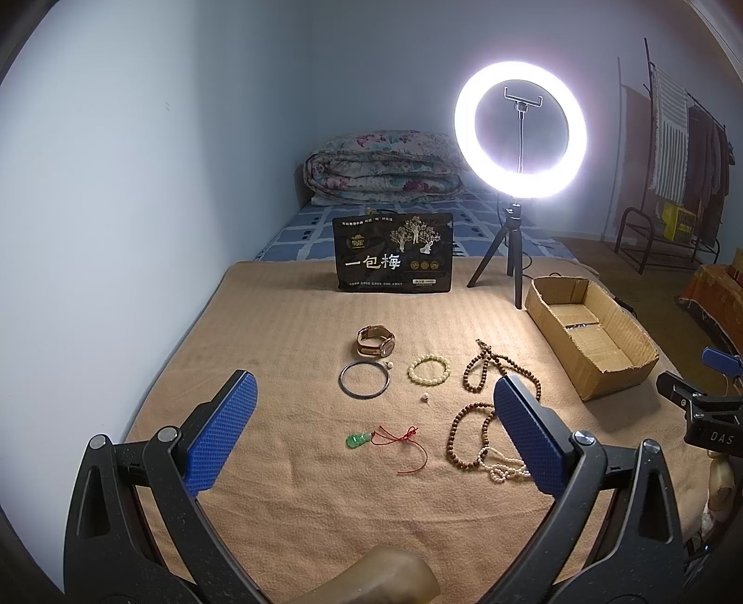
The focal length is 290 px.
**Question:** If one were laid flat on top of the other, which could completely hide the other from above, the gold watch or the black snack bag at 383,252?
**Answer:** the black snack bag

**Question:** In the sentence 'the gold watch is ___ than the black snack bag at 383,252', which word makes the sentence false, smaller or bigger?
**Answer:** bigger

